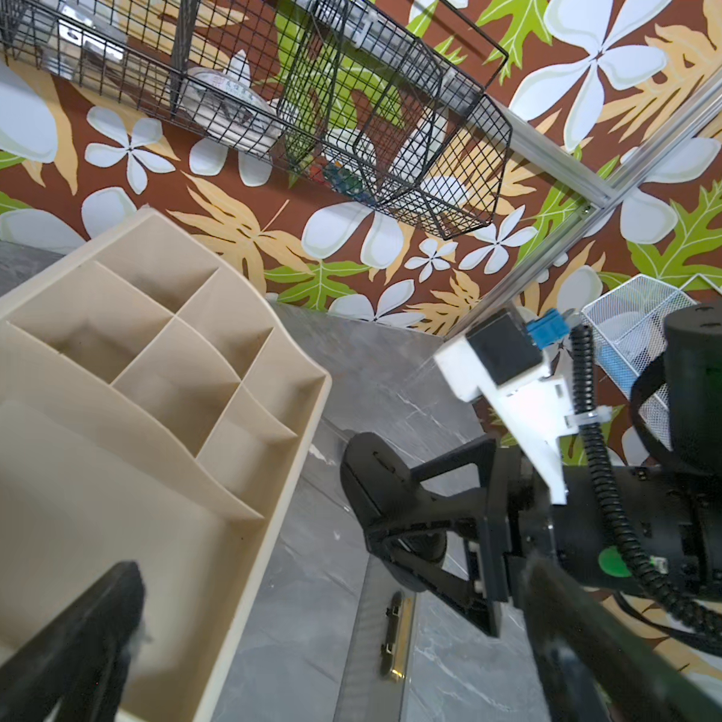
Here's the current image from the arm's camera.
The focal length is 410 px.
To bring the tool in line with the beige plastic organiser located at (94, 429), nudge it left.
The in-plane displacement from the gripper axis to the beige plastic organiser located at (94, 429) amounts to 12 centimeters left and 3 centimeters down.
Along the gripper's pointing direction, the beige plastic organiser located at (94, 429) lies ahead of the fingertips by 10 centimeters.
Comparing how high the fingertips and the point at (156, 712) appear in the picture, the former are higher.
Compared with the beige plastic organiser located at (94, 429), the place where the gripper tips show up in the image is lower.
